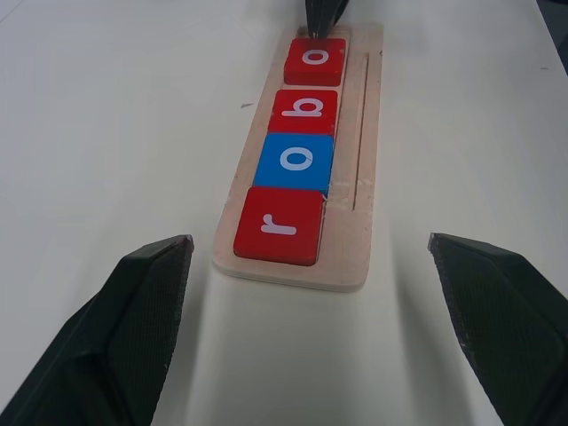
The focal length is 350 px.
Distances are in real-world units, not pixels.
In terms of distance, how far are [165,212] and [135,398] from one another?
0.306 feet

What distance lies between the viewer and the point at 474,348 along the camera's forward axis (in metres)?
0.081

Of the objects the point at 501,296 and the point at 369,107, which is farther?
the point at 369,107

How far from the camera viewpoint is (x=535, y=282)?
0.067m

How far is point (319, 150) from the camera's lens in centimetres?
14.0

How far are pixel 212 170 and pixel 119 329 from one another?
10.8cm

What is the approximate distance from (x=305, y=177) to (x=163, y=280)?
0.069 meters

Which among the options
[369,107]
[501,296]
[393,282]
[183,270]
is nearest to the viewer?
[501,296]

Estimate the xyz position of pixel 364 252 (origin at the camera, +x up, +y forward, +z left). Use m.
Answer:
(-0.013, 0.121, -0.028)

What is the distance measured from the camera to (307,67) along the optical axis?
17.4 centimetres

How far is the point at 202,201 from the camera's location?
0.151 metres

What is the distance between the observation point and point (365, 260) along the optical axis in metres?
0.120

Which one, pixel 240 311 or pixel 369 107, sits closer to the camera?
pixel 240 311

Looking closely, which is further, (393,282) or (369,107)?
(369,107)

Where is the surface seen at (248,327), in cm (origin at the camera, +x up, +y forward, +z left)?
(-3.9, 12.0, 1.2)

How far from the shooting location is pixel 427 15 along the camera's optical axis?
222mm

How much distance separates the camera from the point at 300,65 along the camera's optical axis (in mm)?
176

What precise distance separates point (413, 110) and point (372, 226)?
75mm

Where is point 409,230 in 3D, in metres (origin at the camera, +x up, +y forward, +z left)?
(-0.006, 0.138, -0.049)

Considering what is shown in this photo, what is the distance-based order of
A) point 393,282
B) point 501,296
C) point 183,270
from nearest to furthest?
point 501,296 → point 183,270 → point 393,282

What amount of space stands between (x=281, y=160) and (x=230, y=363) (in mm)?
76

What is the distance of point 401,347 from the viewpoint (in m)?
0.114

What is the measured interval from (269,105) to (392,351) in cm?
12.1
